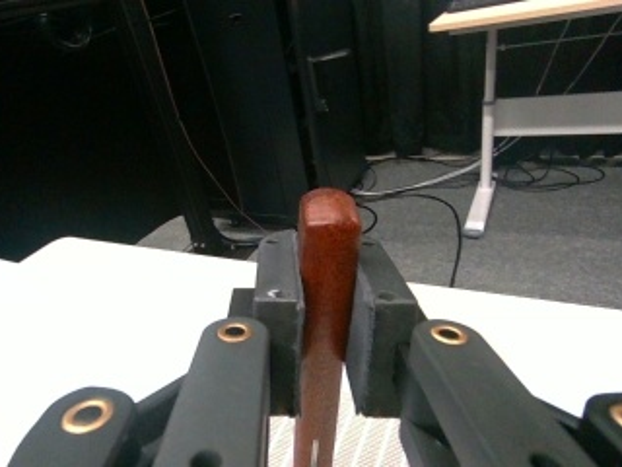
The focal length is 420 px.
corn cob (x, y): Not in view
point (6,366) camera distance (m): 0.35
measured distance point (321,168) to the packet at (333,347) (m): Packet not found
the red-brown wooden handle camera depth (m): 0.09
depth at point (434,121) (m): 2.15
